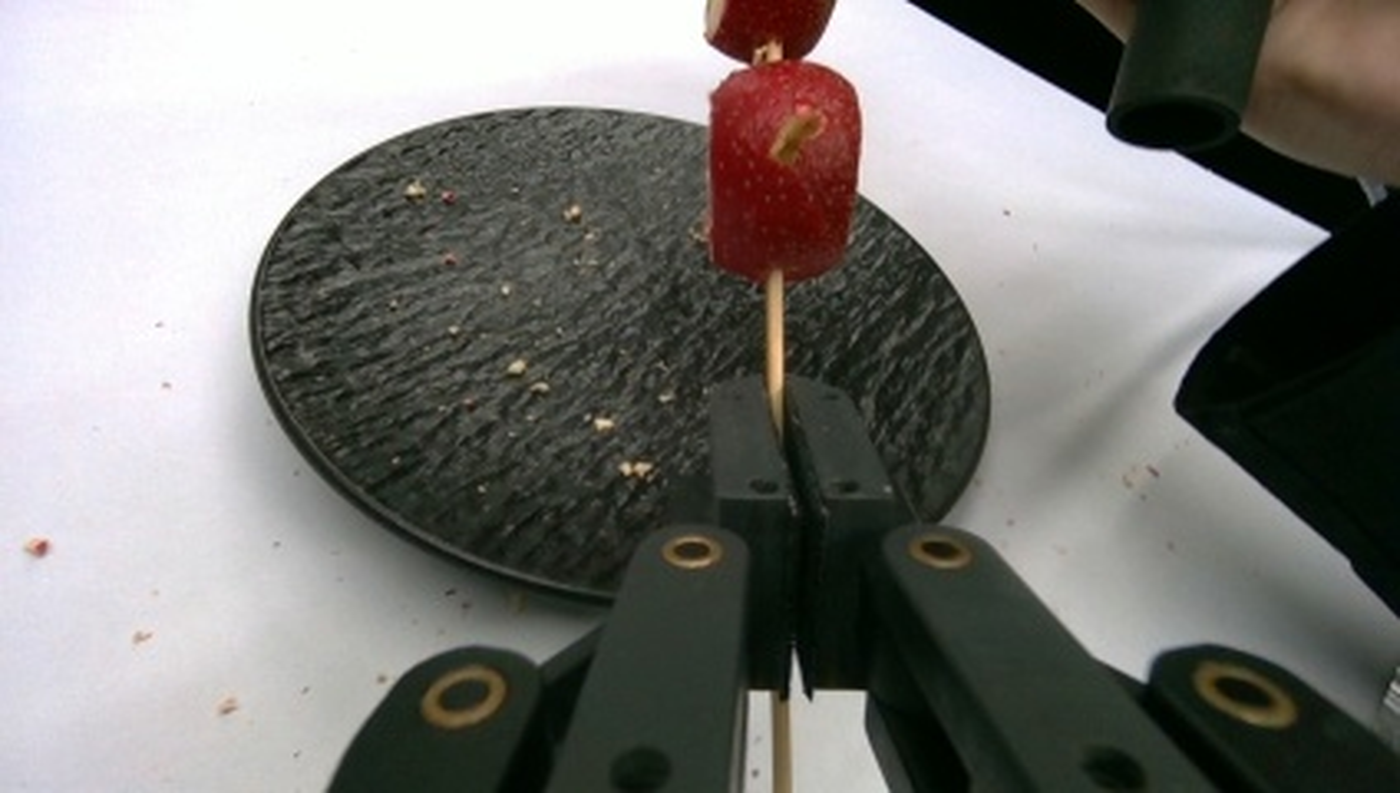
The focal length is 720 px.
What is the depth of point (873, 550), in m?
0.075
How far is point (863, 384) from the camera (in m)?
0.215
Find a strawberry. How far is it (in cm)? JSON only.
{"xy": [784, 107], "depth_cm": 9.1}
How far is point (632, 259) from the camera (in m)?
0.241
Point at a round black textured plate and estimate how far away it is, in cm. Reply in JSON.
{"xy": [536, 269], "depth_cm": 22.6}
